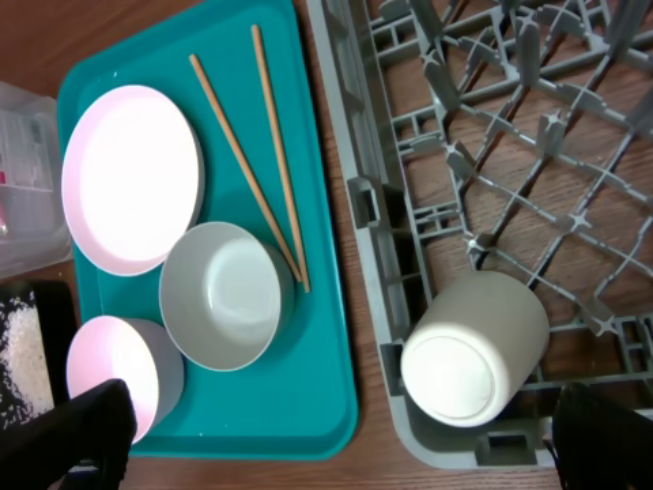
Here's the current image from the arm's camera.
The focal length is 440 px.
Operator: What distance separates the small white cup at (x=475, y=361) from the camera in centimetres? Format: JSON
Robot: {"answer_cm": 21.0}
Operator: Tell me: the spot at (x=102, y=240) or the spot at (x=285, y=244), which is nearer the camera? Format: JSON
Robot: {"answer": "spot at (x=285, y=244)"}
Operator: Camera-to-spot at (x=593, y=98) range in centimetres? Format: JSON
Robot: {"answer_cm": 26.3}
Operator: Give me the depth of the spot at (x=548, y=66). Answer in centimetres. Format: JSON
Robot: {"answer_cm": 28.8}
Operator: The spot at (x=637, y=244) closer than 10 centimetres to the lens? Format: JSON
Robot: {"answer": false}
